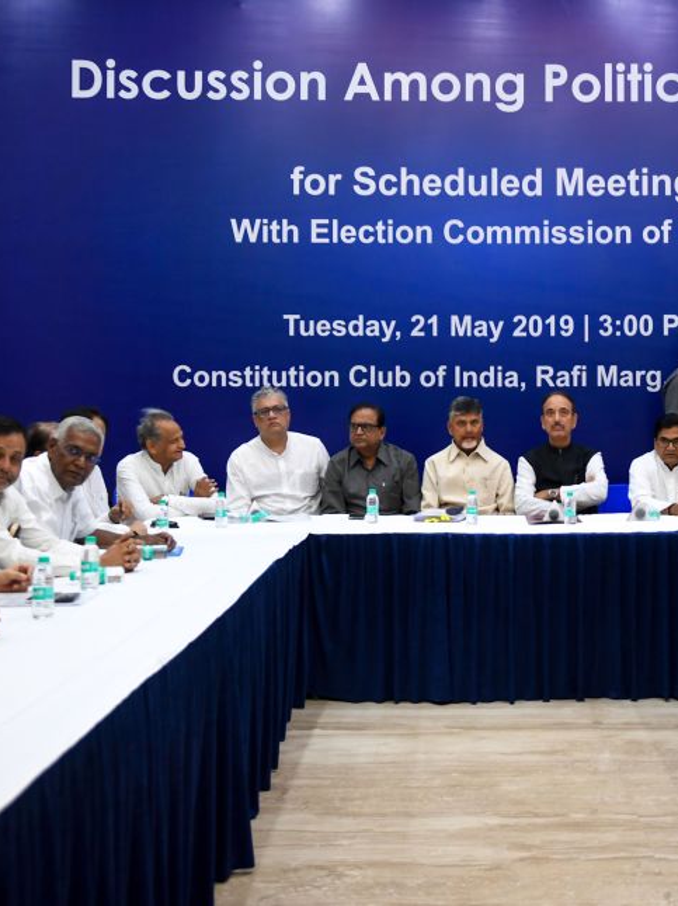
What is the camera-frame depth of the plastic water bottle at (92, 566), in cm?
282.2
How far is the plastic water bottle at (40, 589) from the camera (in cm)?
240.4
